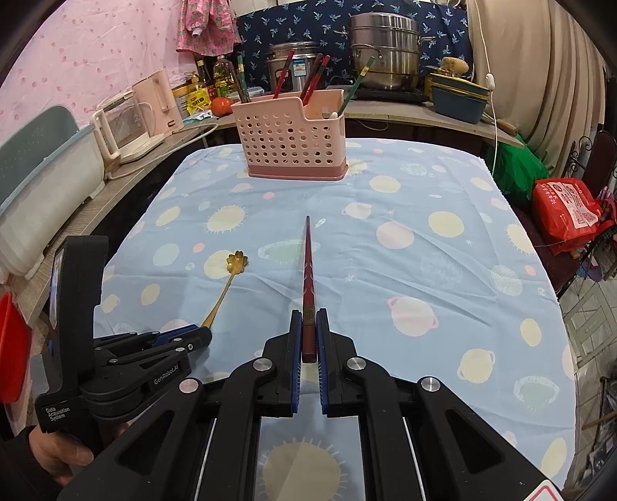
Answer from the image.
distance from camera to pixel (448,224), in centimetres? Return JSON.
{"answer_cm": 28.4}

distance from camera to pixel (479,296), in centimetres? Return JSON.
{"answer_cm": 20.7}

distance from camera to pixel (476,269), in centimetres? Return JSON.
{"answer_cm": 23.0}

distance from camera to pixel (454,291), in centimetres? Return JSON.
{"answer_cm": 21.7}

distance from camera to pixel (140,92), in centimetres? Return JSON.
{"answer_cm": 47.9}

